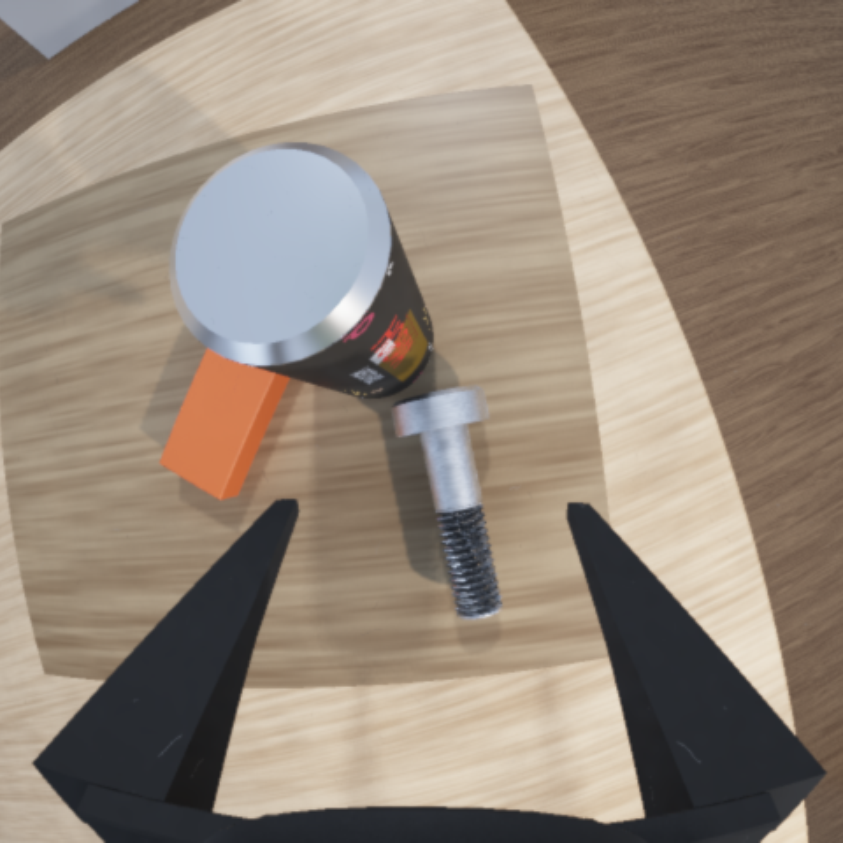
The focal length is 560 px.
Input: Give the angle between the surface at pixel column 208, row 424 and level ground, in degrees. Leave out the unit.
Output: 0
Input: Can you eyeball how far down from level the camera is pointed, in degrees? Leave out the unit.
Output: 85
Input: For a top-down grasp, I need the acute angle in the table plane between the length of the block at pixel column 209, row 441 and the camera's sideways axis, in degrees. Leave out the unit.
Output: 64
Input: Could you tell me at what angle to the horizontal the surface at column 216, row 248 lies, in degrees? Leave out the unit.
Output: 0
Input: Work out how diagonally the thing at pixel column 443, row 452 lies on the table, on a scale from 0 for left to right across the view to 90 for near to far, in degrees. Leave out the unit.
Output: 79
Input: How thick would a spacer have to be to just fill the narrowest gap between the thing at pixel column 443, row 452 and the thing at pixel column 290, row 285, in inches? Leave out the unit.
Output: 0.2
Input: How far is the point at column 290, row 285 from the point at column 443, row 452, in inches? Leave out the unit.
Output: 4.5
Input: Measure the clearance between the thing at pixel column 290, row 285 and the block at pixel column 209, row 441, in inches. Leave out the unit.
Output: 0.2
